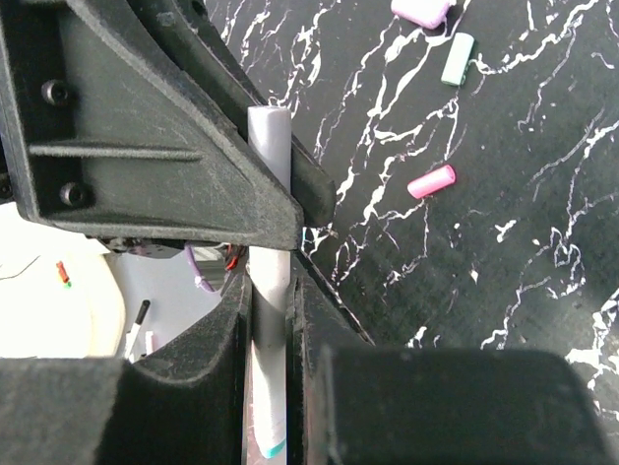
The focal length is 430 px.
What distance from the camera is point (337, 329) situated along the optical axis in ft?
0.304

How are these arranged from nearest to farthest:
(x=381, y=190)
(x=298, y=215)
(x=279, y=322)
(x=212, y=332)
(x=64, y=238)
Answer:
1. (x=212, y=332)
2. (x=298, y=215)
3. (x=279, y=322)
4. (x=381, y=190)
5. (x=64, y=238)

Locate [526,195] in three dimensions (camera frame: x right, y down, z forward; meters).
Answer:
(0.128, -0.022, 0.253)

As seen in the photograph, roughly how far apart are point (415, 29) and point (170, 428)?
0.328 meters

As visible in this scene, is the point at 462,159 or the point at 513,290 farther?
the point at 462,159

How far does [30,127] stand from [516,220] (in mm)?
247

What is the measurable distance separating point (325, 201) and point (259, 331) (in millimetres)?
45

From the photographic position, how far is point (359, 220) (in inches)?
13.66

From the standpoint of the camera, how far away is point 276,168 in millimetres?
115

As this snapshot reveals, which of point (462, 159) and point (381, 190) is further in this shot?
point (381, 190)

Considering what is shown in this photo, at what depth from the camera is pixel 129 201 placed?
4.98 inches

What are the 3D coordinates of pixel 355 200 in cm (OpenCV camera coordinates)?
(3.8, -2.6, 35.1)

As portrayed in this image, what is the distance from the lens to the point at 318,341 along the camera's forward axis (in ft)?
0.282

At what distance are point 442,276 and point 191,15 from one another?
22.6 centimetres

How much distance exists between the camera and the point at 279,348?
0.135 m

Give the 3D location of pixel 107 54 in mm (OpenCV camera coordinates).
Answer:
(-54, -48, 113)

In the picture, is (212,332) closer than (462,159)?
Yes

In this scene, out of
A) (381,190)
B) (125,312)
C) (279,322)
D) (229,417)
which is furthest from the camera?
(125,312)

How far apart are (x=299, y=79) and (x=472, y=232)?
0.225m

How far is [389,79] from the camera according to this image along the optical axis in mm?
328

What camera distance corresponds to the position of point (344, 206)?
35.9 centimetres

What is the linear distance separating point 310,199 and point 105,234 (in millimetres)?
61

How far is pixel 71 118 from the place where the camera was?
12.2 cm
